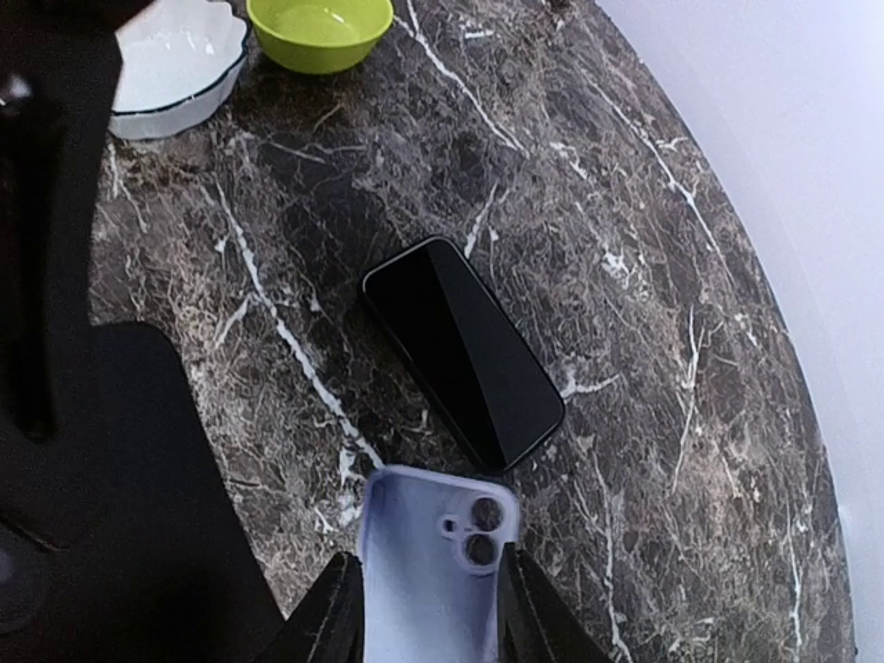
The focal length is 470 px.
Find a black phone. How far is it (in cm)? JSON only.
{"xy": [462, 348], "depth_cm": 29.2}
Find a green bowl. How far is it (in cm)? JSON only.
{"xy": [318, 51], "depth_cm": 28.5}
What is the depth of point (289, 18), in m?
0.32
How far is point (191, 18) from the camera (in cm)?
28.1
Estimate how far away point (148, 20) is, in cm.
27.0
